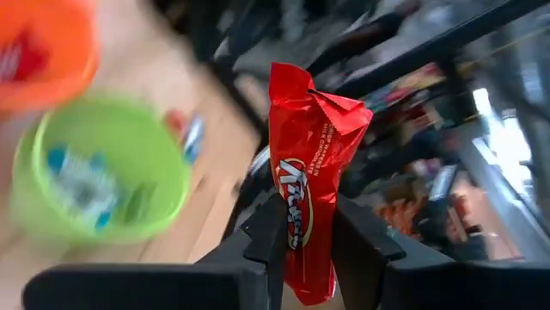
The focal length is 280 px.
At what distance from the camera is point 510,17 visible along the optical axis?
500 mm

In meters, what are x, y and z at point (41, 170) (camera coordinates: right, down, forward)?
(-0.180, 0.009, 0.211)

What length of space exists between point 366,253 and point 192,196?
449mm

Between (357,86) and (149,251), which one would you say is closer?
(149,251)

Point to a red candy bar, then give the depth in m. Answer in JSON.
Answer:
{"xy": [306, 164], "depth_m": 0.092}

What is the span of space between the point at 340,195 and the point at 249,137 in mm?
633

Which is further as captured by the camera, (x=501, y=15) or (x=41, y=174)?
(x=501, y=15)

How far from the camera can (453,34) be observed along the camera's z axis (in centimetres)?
53.4

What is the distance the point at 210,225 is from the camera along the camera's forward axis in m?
0.491

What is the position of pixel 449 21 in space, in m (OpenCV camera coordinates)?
(0.334, -0.265, 0.536)

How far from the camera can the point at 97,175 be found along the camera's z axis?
0.328m

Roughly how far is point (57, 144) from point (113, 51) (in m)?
0.233

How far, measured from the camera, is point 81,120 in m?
0.288

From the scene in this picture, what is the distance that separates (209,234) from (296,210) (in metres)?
0.421

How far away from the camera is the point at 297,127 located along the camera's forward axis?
9.4 cm

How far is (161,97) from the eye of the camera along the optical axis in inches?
19.96

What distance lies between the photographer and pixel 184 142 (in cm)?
50.0
